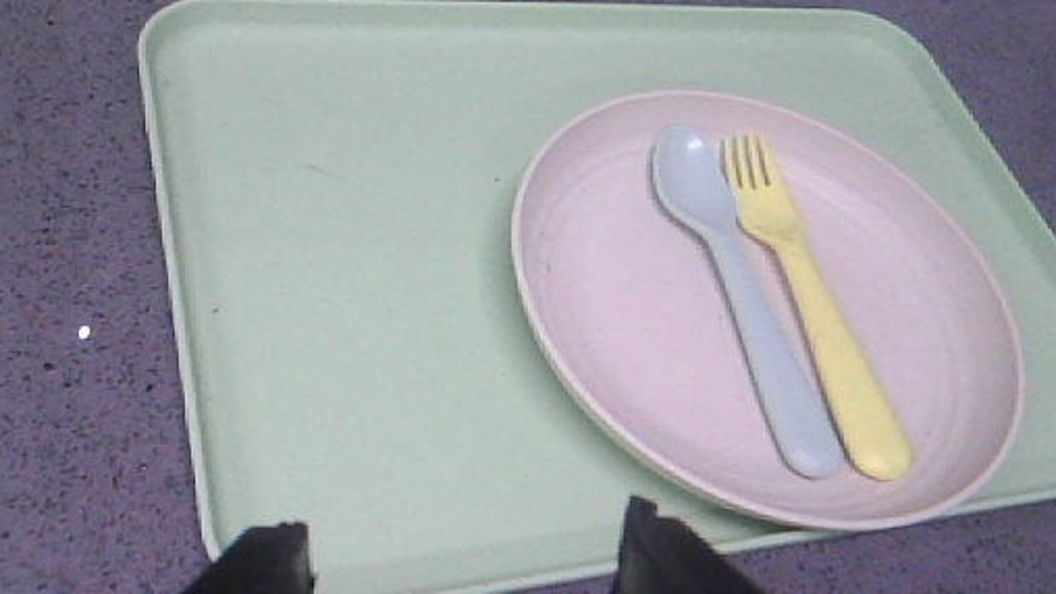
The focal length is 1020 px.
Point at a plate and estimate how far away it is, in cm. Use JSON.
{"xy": [620, 289], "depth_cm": 38.9}
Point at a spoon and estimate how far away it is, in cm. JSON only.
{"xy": [695, 192], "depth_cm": 41.6}
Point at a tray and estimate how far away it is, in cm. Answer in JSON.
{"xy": [344, 144], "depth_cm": 40.4}
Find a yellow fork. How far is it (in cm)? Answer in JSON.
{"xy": [874, 441], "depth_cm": 36.1}
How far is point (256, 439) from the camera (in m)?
0.32
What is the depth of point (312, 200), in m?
0.38
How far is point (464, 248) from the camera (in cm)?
38.8
